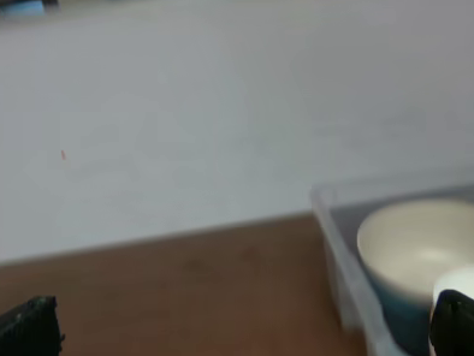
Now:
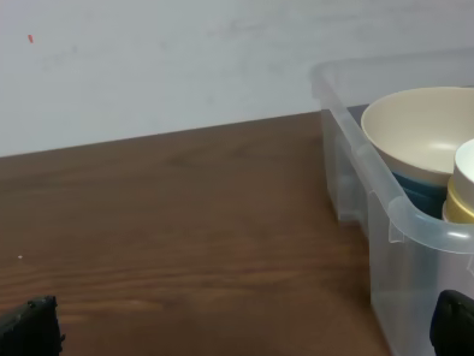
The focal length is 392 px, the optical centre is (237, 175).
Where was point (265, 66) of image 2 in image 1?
[272, 172]
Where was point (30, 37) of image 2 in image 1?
[65, 151]
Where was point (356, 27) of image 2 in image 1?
[353, 137]
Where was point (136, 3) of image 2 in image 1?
[158, 122]
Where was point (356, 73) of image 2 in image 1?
[352, 194]
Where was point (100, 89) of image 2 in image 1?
[123, 194]
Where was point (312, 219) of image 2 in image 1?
[318, 326]
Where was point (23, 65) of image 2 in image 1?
[57, 174]
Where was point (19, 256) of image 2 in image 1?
out of view
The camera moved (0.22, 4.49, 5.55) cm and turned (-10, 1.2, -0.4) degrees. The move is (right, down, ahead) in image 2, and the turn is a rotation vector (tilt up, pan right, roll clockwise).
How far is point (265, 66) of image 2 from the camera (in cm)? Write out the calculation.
Same point in image 1: (272, 172)
Lens distortion: small
Corrected for the turn = (272, 172) rotated by (10, -1.2, 0.4) degrees = (264, 103)
Disparity in y = 103 - 66 = 37 px
Pixels from centre = 103 - 175 = -72 px
Depth = (focal length * move down - pixels from centre * move ahead) / disparity = (392 * 4.49 - (-72) * 5.55) / 37 = (1760.08 - (-399.6)) / 37 = 2159.68 / 37 = 58.4 cm
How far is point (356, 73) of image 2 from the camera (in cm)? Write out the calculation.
Same point in image 1: (352, 194)
Lens distortion: small
Corrected for the turn = (352, 194) rotated by (10, -1.2, 0.4) degrees = (344, 126)
Disparity in y = 126 - 73 = 53 px
Pixels from centre = 126 - 175 = -49 px
Depth = (focal length * move down - pixels from centre * move ahead) / disparity = (392 * 4.49 - (-49) * 5.55) / 53 = (1760.08 - (-271.95)) / 53 = 2032.03 / 53 = 38.3 cm
